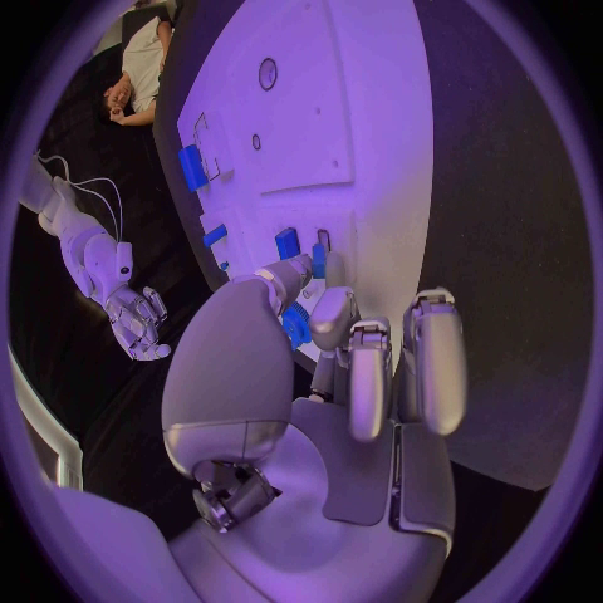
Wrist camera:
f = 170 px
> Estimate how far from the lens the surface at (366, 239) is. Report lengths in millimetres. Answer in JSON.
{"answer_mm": 123}
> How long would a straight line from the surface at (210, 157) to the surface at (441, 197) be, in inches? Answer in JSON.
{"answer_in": 9.5}
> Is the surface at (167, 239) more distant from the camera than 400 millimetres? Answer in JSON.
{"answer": true}
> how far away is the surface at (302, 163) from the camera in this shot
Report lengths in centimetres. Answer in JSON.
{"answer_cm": 11.5}
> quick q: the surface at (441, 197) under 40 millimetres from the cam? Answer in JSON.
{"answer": false}
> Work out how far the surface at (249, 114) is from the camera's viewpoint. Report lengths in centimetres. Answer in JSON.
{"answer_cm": 11.8}
